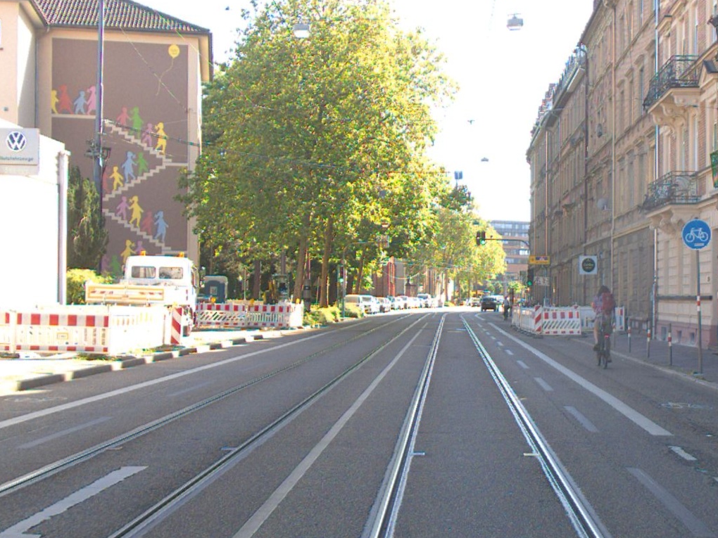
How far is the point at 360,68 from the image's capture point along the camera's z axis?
5458 centimetres

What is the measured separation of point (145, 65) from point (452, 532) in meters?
53.4

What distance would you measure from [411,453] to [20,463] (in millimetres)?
3746

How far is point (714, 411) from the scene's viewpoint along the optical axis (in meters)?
16.0

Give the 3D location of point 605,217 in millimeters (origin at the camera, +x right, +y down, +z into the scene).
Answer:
(12135, -2443, 55409)

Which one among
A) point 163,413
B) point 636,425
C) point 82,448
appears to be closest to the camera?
point 82,448

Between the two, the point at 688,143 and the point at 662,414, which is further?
the point at 688,143

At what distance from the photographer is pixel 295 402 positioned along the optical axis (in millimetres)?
16664

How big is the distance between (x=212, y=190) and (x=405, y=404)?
3950 cm

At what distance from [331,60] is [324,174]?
6360mm

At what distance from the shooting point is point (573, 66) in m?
72.5

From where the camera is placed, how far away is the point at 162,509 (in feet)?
27.4

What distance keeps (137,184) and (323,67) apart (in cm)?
1087

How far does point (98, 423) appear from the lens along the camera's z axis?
1400 centimetres

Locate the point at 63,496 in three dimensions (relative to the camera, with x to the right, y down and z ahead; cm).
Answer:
(-226, 167, 897)

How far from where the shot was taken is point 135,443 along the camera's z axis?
39.9 feet

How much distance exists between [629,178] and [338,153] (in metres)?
13.8

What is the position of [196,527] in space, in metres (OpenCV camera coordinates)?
(-1.06, 1.62, 7.56)

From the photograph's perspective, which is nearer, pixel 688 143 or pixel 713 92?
pixel 713 92

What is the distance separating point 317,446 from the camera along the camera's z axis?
11.7m

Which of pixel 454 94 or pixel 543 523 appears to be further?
pixel 454 94

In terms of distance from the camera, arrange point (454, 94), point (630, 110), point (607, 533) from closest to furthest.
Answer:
point (607, 533)
point (630, 110)
point (454, 94)

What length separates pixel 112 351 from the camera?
27356 millimetres
